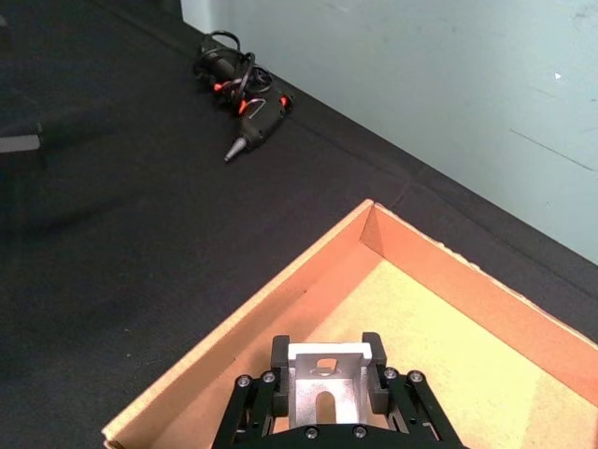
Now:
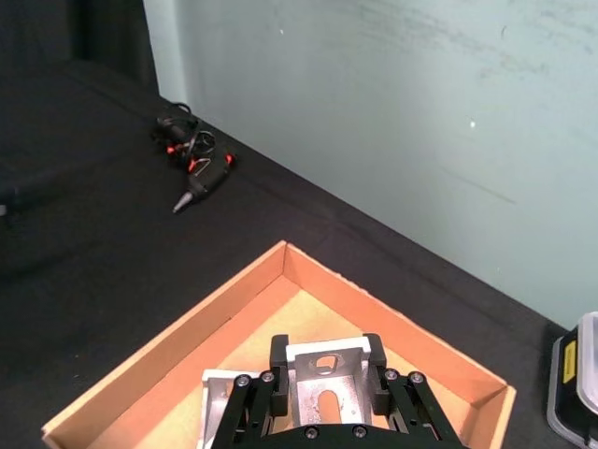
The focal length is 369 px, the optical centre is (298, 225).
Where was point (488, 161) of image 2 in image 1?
[569, 120]
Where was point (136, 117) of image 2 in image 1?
[171, 50]
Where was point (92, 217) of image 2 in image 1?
[129, 162]
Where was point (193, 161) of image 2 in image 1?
[245, 101]
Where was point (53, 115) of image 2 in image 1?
[75, 43]
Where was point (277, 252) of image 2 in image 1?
[362, 213]
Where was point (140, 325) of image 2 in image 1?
[198, 295]
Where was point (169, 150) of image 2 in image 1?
[216, 87]
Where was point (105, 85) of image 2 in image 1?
[131, 12]
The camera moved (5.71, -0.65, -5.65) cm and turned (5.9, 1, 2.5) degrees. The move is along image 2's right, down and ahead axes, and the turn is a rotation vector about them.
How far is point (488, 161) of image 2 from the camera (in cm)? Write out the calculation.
Same point in image 1: (569, 120)
Lens distortion: small
With the camera's turn undone = (569, 120) rotated by (-5.9, -1, -2.5) degrees = (549, 150)
Disparity in x = 549 - 488 = 61 px
Pixels from centre = 549 - 298 = 251 px
Depth = (focal length * move right - pixels from centre * move ahead) / disparity = (369 * 5.71 - 251 * (-5.65)) / 61 = (2106.99 - (-1418.15)) / 61 = 3525.14 / 61 = 57.8 cm
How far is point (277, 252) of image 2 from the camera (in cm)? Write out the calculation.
Same point in image 1: (362, 213)
Lens distortion: small
With the camera's turn undone = (362, 213) rotated by (-5.9, -1, -2.5) degrees = (356, 248)
Disparity in x = 356 - 277 = 79 px
Pixels from centre = 356 - 298 = 58 px
Depth = (focal length * move right - pixels from centre * move ahead) / disparity = (369 * 5.71 - 58 * (-5.65)) / 79 = (2106.99 - (-327.7)) / 79 = 2434.69 / 79 = 30.8 cm
